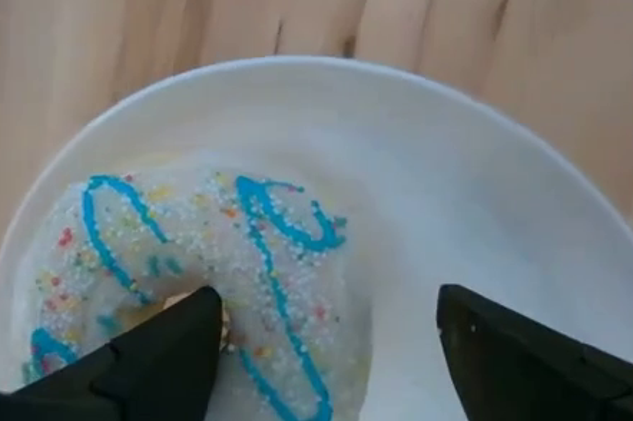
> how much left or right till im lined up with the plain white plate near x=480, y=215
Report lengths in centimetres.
Right by 3.4 centimetres
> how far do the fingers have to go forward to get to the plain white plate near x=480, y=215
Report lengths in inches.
0.2 inches
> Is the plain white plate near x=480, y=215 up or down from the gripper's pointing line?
Up
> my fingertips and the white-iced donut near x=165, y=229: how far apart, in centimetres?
4.4 centimetres
